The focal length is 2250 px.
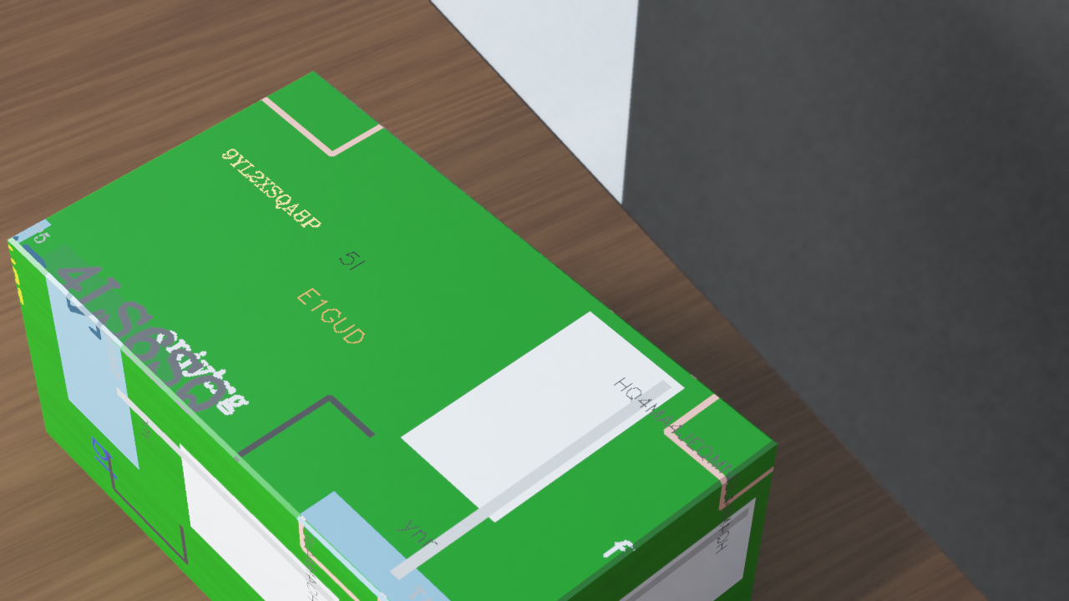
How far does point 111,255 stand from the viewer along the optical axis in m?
0.452

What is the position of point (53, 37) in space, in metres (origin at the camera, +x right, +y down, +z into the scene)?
(-0.126, -0.069, 0.591)

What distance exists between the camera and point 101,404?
0.461 metres

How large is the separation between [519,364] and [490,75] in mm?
167

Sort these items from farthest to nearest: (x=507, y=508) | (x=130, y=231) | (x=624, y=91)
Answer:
(x=624, y=91) > (x=130, y=231) > (x=507, y=508)

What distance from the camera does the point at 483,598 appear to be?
15.65 inches

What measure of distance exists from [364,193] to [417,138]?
0.105 m

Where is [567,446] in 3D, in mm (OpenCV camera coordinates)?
(6, 27, 422)

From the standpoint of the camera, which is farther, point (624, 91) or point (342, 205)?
point (624, 91)

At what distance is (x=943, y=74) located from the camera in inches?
39.53

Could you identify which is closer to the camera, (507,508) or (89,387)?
(507,508)

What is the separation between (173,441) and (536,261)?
8.0cm

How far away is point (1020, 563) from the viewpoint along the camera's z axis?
1.107 m

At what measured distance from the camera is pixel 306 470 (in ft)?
1.364

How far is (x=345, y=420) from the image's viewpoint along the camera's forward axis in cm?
42.4

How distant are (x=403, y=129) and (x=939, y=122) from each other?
0.501m

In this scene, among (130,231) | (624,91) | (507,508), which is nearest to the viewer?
(507,508)

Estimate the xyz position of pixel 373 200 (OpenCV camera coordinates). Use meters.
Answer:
(-0.033, -0.021, 0.464)

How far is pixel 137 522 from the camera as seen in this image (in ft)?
1.581

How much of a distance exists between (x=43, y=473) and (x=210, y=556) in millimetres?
57

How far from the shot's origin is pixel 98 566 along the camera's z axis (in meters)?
0.476

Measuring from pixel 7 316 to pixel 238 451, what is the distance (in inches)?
5.00
